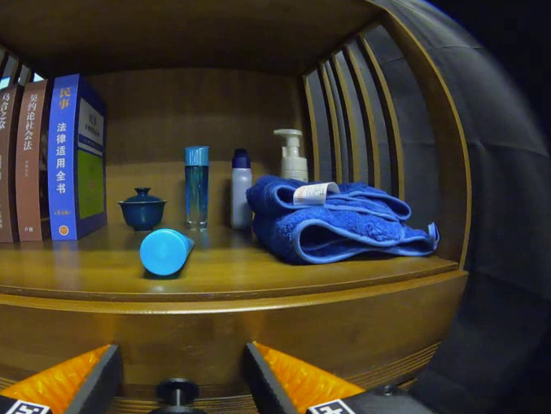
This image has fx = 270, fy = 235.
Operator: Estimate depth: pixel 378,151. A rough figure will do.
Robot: 35 cm
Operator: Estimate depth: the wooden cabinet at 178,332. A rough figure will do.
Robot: 12 cm
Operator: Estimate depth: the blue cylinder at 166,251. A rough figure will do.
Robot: 16 cm
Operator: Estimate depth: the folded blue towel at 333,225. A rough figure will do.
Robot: 22 cm
